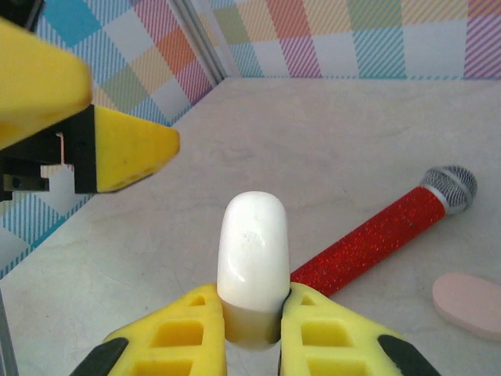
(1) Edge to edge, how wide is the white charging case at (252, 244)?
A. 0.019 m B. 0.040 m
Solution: A.
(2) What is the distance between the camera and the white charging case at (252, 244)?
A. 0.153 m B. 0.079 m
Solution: B.
